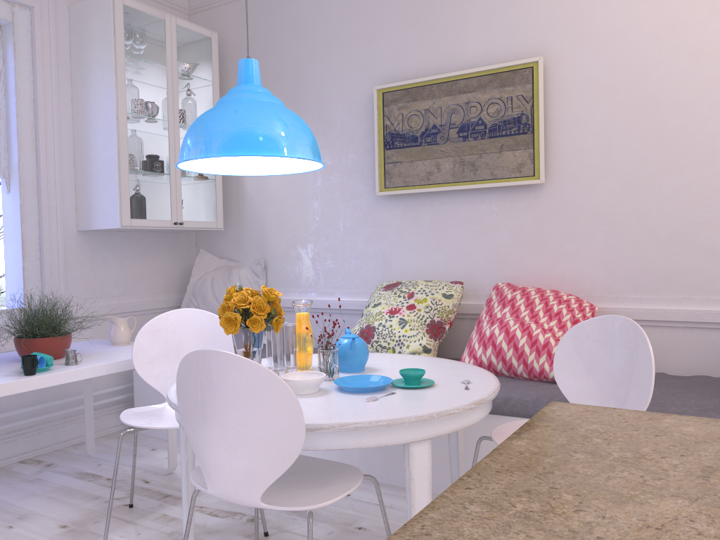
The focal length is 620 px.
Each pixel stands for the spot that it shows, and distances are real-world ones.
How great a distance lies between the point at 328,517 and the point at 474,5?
8.73 feet

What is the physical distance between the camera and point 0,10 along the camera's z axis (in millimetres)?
3348

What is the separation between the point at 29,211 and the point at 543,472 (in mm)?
3519

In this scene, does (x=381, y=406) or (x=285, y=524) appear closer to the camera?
(x=381, y=406)

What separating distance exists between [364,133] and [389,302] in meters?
1.09

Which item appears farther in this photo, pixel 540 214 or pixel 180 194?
pixel 180 194

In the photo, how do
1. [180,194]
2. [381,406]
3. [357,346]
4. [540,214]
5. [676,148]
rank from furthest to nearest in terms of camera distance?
[180,194] > [540,214] > [676,148] > [357,346] > [381,406]

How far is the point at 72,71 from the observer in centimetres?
365

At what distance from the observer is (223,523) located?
8.20 feet

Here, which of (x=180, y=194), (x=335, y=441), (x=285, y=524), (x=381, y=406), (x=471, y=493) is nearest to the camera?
(x=471, y=493)

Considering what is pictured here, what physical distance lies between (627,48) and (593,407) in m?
2.56

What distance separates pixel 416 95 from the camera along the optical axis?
347 centimetres

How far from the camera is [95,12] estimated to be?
352 cm

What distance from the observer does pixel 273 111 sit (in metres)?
2.22

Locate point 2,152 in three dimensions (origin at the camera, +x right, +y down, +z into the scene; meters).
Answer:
(-1.98, -0.65, 3.45)

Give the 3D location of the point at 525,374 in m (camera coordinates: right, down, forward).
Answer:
(0.74, 0.46, 2.77)

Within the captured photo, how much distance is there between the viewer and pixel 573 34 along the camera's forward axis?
10.1 ft

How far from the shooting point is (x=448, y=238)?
137 inches

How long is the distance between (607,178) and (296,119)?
5.32ft

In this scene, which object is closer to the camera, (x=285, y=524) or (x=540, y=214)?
(x=285, y=524)

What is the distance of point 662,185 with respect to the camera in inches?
114

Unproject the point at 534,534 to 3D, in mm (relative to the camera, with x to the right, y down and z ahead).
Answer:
(146, 222, 522)

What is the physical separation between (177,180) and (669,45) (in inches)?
109
